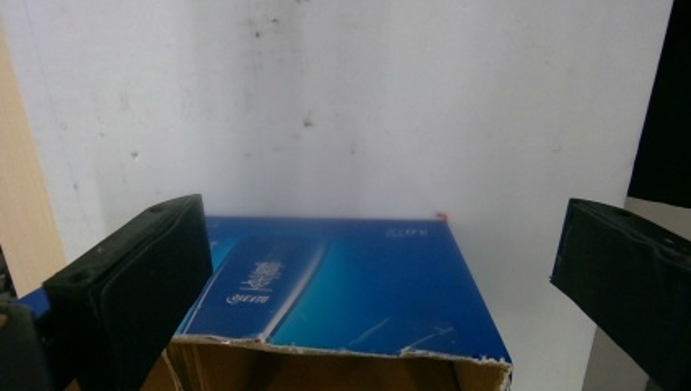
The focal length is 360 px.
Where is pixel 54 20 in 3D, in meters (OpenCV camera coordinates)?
(-0.229, -0.138, 0.276)

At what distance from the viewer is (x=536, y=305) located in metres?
0.32

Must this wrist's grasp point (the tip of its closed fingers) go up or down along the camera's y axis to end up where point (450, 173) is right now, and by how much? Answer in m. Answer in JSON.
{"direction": "up", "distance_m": 0.026}

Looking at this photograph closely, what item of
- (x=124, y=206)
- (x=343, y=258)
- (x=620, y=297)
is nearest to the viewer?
(x=620, y=297)

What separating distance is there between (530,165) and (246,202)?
0.24m

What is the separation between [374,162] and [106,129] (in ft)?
0.75

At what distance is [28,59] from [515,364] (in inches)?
19.85

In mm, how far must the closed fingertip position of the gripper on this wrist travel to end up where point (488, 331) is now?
95

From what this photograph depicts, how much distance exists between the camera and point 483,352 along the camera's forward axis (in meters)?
0.15

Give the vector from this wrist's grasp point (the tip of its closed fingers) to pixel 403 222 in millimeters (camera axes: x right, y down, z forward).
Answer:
(38, 15, 182)

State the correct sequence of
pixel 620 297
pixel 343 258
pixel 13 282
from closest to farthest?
1. pixel 620 297
2. pixel 343 258
3. pixel 13 282

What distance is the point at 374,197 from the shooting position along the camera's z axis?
299 mm

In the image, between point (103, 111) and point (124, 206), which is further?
point (124, 206)

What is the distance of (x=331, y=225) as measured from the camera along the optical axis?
291mm

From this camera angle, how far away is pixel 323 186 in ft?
0.98

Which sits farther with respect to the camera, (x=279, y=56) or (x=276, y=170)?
(x=276, y=170)

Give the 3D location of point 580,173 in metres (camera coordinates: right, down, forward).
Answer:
(0.187, -0.018, 0.280)

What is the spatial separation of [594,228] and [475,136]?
0.21 m

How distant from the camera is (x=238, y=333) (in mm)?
159

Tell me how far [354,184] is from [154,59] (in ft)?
0.62

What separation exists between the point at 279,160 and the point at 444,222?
0.15 m

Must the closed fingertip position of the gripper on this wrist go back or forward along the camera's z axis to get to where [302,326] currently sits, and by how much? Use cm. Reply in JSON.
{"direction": "forward", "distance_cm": 5.2}

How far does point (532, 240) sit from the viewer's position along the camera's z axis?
0.982 feet

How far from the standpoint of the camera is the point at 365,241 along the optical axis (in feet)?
0.84

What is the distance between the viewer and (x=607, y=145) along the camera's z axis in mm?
273

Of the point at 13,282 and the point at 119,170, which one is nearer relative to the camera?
the point at 119,170

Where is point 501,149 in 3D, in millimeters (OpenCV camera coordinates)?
(123, -37, 279)
